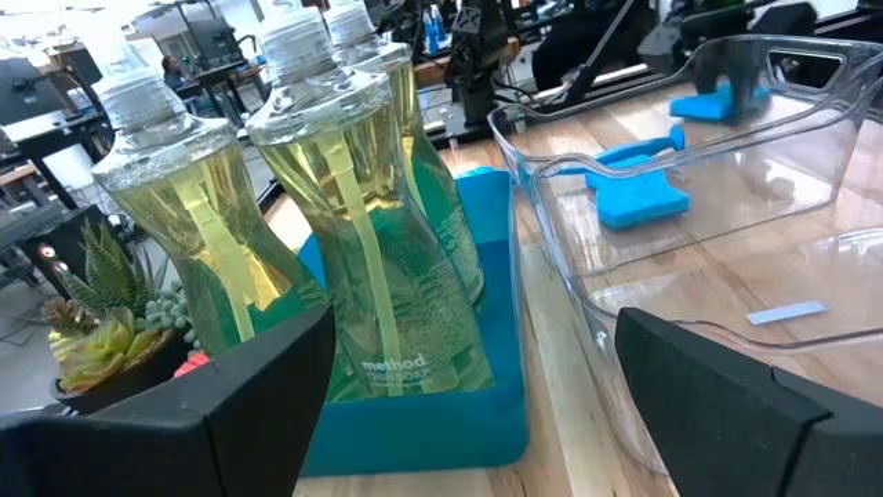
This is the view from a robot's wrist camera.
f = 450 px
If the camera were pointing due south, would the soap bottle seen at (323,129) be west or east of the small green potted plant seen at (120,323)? west
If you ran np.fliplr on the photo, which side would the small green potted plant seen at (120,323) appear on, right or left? right
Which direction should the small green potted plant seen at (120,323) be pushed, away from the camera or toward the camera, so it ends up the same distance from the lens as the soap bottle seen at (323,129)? toward the camera
